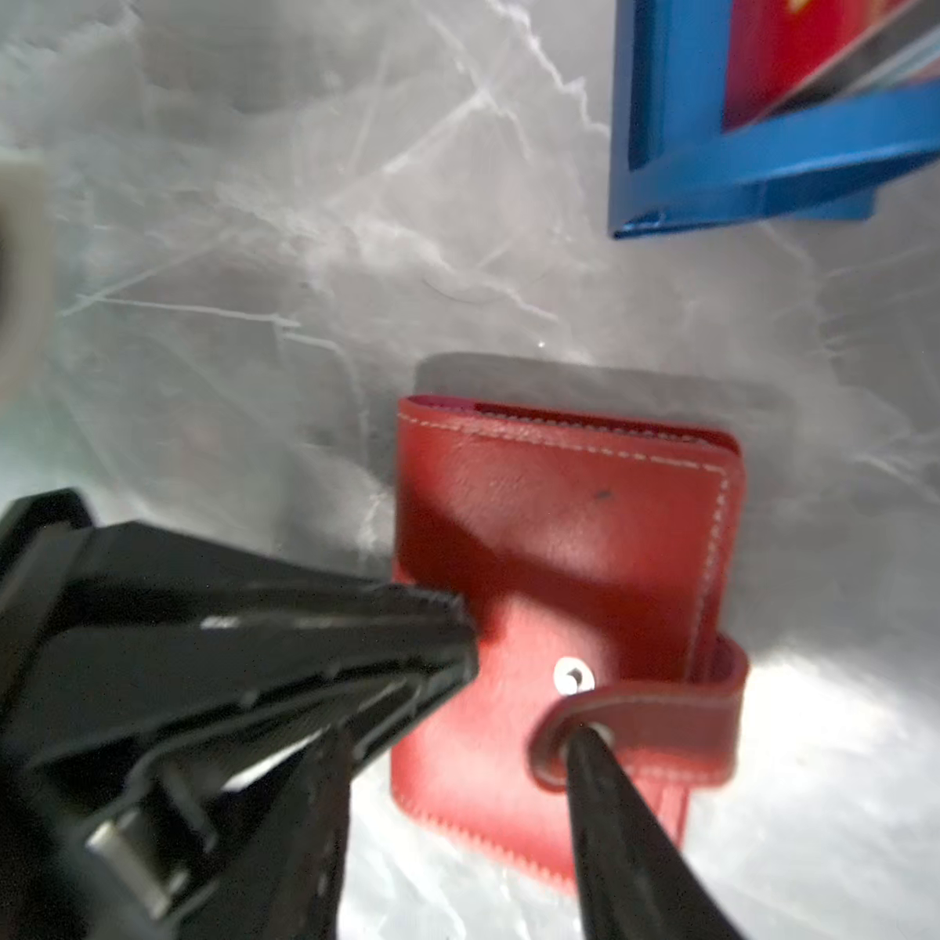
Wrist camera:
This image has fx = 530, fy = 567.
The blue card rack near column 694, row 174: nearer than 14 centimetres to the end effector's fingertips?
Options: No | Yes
Yes
